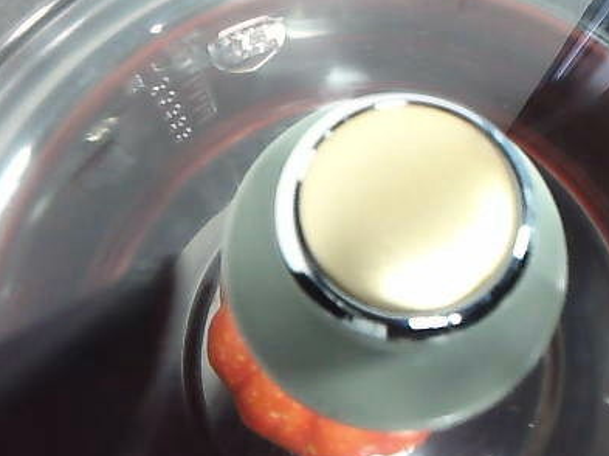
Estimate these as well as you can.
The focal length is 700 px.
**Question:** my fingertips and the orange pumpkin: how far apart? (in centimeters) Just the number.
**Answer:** 7.7

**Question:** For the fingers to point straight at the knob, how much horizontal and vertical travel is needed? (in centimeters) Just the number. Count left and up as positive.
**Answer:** -0.1, 0.9

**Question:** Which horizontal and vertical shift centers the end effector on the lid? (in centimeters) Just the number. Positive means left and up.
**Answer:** 7.8, 0.9

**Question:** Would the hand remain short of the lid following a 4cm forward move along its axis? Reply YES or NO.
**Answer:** YES

